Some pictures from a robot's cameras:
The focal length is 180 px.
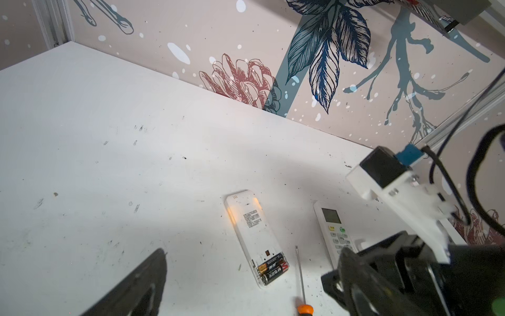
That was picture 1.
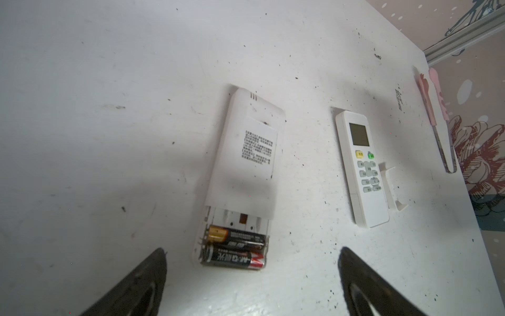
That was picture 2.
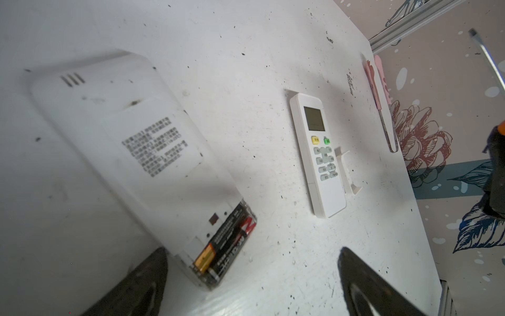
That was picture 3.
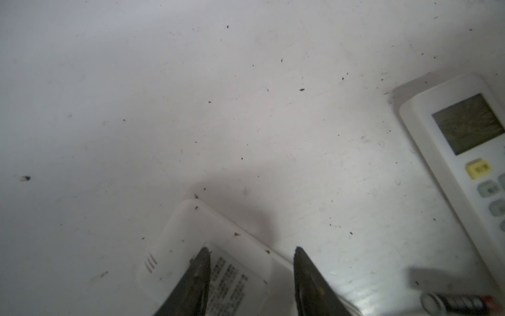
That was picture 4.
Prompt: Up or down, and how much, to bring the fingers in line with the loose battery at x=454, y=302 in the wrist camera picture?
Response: Down 3.4 cm

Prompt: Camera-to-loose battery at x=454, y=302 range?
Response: 10.6 cm

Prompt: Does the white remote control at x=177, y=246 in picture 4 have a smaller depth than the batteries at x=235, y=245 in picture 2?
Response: Yes

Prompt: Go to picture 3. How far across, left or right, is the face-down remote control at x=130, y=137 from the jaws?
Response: Left 5.9 cm

